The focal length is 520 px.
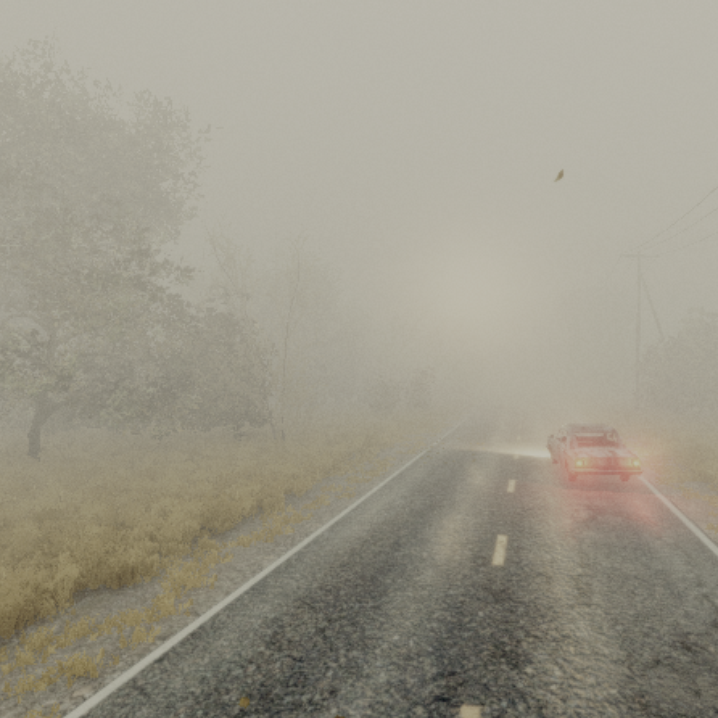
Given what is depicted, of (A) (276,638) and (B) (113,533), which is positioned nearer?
(A) (276,638)

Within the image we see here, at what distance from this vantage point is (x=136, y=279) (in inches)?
718

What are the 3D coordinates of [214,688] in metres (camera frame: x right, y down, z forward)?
(-1.37, 3.22, 5.49)

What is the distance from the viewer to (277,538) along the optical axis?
35.7 feet

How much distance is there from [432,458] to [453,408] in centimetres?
2556

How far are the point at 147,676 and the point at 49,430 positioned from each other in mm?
25936

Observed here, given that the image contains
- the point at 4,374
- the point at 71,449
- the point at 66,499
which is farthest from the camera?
the point at 71,449

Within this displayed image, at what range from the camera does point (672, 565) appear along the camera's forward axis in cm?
783

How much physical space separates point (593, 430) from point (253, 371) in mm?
16238

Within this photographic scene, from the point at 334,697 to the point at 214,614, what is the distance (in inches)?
107

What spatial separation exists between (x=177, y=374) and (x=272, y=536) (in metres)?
14.4

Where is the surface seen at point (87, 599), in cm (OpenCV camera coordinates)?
(-395, 355, 841)

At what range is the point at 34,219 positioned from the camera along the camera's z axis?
61.9 ft

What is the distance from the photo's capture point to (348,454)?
2000 centimetres

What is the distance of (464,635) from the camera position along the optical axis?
603cm

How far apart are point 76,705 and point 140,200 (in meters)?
19.5

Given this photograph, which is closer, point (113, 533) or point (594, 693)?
point (594, 693)

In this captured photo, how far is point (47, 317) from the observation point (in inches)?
853

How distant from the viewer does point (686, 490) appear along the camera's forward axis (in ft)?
43.3

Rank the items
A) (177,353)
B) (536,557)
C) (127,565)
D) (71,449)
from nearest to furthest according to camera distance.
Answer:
(536,557), (127,565), (71,449), (177,353)

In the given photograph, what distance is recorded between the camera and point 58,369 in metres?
17.5

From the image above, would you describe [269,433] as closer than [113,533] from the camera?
No
